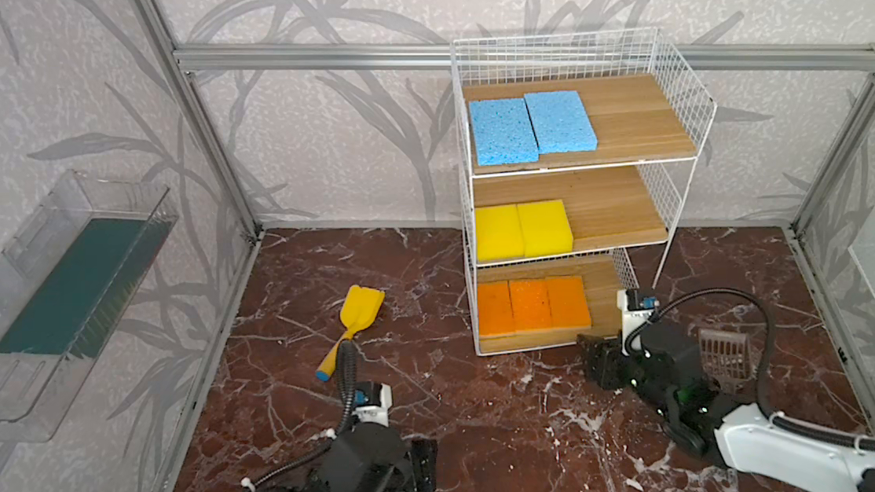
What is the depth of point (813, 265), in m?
1.23
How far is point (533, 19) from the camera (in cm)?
94.3
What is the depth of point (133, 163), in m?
0.90
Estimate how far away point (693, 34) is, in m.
0.96
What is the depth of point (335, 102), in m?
1.05
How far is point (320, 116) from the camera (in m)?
1.07
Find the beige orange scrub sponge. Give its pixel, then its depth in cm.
(503, 306), 106.8 cm
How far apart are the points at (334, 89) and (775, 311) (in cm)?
91.5
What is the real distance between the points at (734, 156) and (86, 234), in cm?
111.3
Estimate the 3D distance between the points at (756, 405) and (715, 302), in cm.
51.5
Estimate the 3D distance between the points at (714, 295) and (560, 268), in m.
0.30
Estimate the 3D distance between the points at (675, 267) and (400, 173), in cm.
59.4
